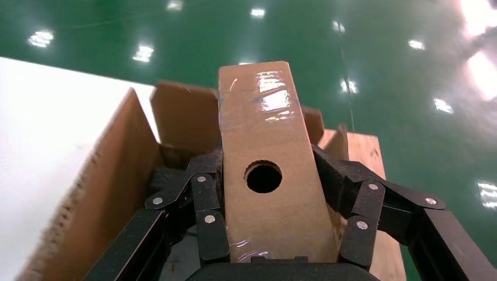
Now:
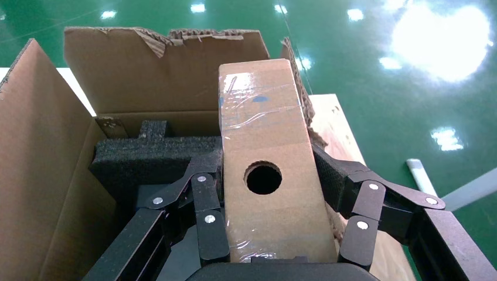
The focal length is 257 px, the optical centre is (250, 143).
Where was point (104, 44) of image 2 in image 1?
[185, 97]
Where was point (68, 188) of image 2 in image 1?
[128, 209]
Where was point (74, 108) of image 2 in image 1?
[146, 139]
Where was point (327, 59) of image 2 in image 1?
[377, 97]
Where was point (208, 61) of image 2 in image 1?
hidden
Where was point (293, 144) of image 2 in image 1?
moved
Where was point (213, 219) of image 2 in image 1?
on the gripper
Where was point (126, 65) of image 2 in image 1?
[198, 114]
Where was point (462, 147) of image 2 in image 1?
out of view
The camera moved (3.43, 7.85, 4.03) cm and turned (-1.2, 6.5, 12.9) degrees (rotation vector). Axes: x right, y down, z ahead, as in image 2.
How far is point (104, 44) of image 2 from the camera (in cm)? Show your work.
Match in image 1: (185, 97)
Lens distortion: small
With the camera's turn undone = (185, 97) rotated by (1.2, -6.5, -12.9) degrees = (143, 109)
Shift in y = 109 - 44 = 65 px
Pixels from centre = 109 - 143 = -34 px
Depth = (focal length * move down - pixels from centre * move ahead) / shift = (257 * 7.85 - (-34) * 4.03) / 65 = (2017.45 - (-137.02)) / 65 = 2154.47 / 65 = 33.1 cm
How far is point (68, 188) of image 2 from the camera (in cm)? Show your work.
Match in image 1: (128, 209)
Lens distortion: small
With the camera's turn undone = (128, 209) rotated by (1.2, -6.5, -12.9) degrees = (110, 237)
Shift in y = 237 - 188 = 49 px
Pixels from centre = 237 - 143 = 94 px
Depth = (focal length * move down - pixels from centre * move ahead) / shift = (257 * 7.85 - 94 * 4.03) / 49 = (2017.45 - 378.82) / 49 = 1638.63 / 49 = 33.4 cm
